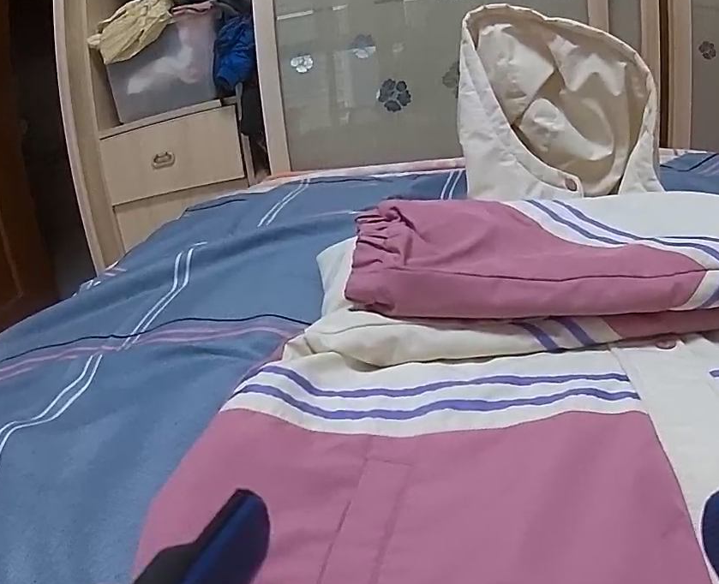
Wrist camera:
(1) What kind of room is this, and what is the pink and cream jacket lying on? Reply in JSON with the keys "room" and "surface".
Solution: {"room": "bedroom", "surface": "bed with a blue striped cover"}
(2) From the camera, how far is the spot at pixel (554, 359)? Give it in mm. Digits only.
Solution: 317
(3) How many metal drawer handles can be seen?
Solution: One
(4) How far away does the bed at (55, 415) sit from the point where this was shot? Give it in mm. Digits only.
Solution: 356
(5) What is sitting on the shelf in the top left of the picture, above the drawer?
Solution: A clear plastic bin with clothes
